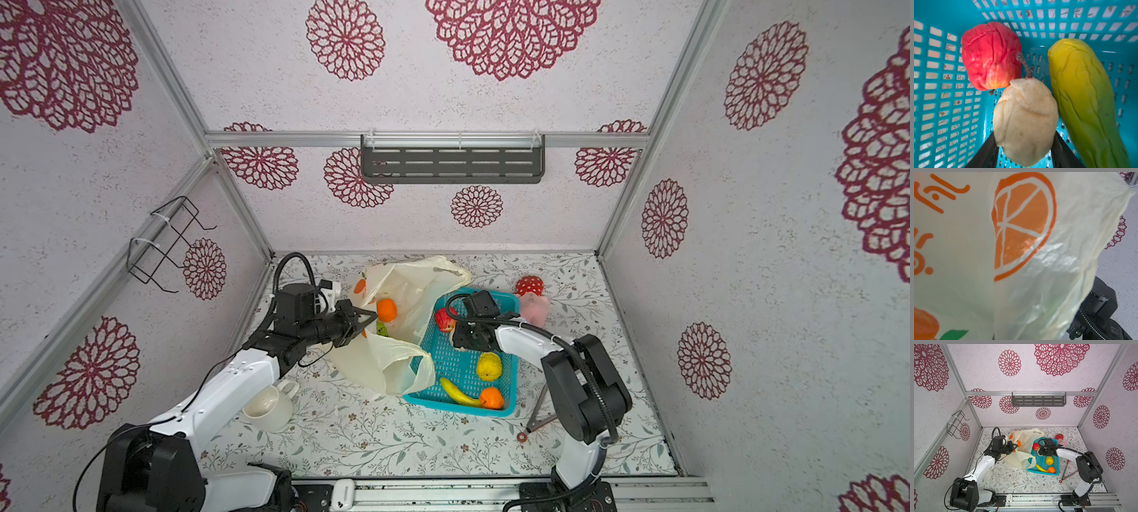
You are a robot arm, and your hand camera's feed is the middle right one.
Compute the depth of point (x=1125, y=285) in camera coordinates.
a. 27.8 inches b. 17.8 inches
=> a.
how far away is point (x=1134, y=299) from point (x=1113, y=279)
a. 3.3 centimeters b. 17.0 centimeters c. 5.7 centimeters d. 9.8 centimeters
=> d.
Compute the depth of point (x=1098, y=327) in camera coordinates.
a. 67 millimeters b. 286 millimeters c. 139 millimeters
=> b.
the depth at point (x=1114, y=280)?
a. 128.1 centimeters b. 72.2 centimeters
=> b.
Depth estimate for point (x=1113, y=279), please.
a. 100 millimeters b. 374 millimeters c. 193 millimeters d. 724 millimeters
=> d.
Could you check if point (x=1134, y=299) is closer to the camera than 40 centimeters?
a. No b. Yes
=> a.
